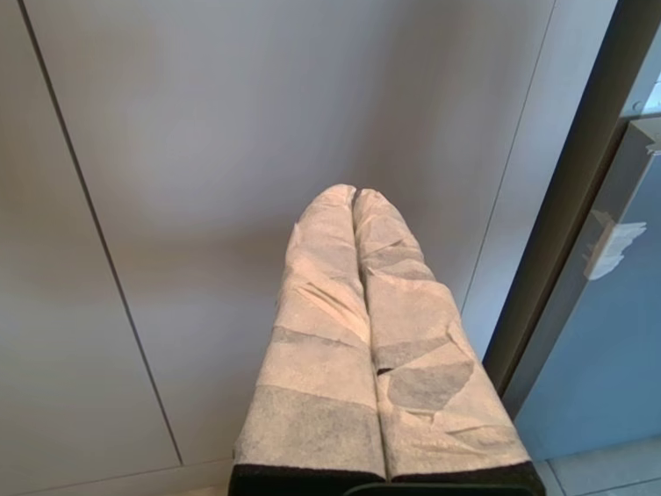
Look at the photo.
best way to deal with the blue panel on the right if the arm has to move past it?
Go slowly, keep clear of its edge
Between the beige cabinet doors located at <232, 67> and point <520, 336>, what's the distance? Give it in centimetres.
64.1
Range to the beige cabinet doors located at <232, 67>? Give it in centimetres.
48.2
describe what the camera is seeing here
A two-fingered gripper wrapped in pale tape points at plain light grey panels, with a blue panel and a bit of tiled floor on the right.
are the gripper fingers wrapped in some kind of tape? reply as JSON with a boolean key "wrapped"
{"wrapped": true}
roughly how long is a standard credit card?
A standard credit card is about 8.6 cm long.
